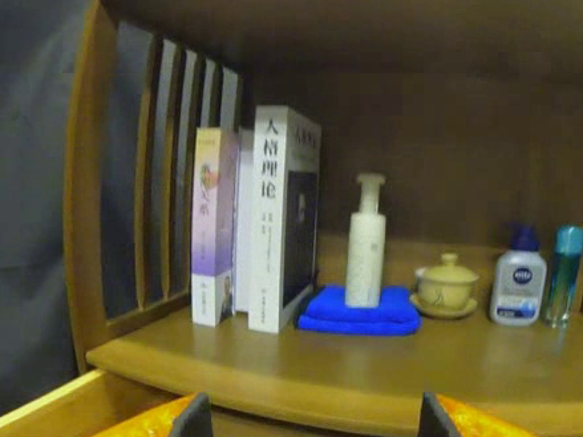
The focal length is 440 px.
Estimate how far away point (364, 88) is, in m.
0.593
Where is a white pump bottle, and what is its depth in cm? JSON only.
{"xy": [367, 233], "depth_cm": 50.8}
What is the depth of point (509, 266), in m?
0.480
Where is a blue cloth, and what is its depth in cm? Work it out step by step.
Position in the image: (391, 319)
Edge pixels: (305, 309), (417, 312)
Apparent size = sqrt((417 - 305)^2 + (312 - 309)^2) = 112 px
Physical size ≈ 12.3 cm
Depth = focal length * physical size / apparent size = 440 * 12.3 / 112 = 48.3 cm
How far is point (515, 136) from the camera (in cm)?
54.8
